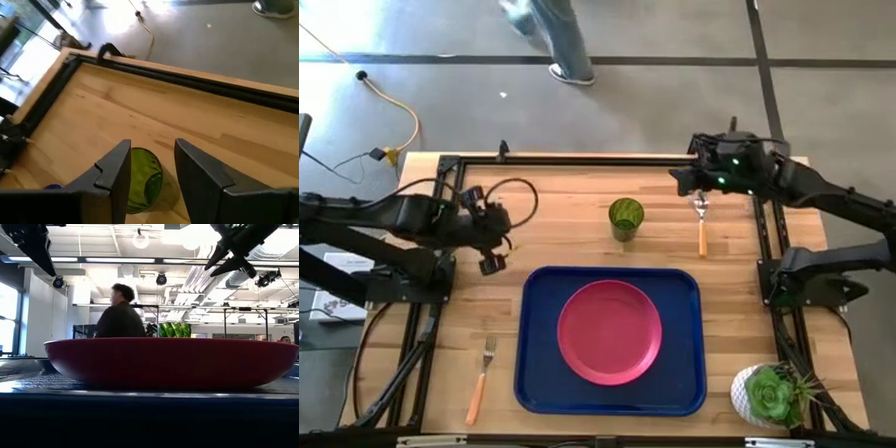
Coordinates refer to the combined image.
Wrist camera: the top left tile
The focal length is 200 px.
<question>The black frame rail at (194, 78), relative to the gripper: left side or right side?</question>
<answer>For the black frame rail at (194, 78), it's right.</answer>
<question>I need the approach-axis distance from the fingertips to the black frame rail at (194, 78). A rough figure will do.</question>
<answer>About 0.33 m, forward only.</answer>
